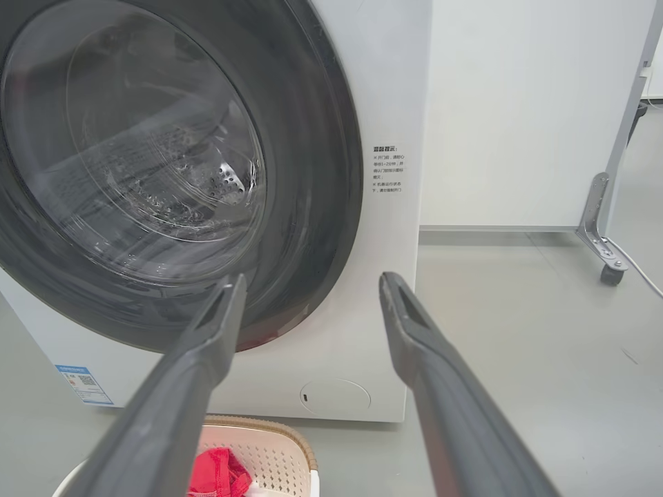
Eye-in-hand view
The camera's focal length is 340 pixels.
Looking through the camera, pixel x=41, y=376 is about 75.7 cm away.
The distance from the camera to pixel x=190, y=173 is 42.8 cm.
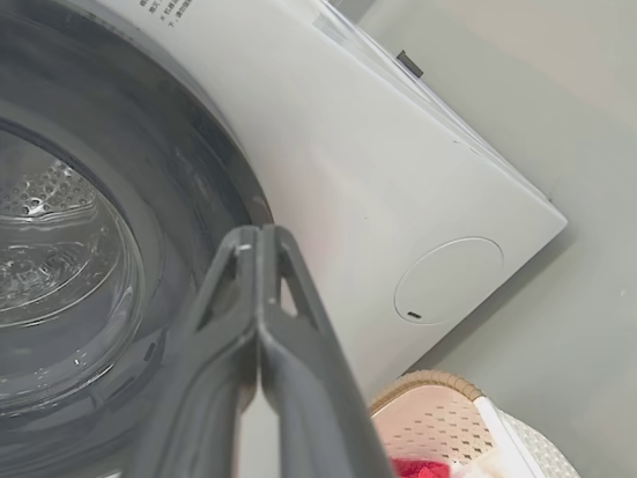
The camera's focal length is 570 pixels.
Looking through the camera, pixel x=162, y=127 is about 36.0 cm away.
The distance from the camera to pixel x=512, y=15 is 79.7 cm.
